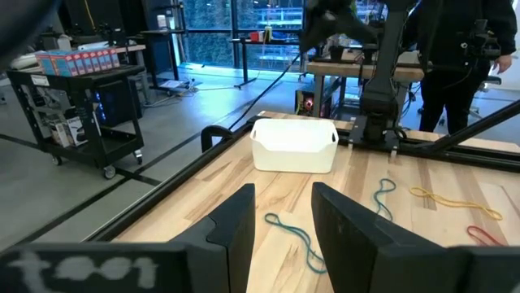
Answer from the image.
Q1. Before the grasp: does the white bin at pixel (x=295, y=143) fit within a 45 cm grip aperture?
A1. Yes.

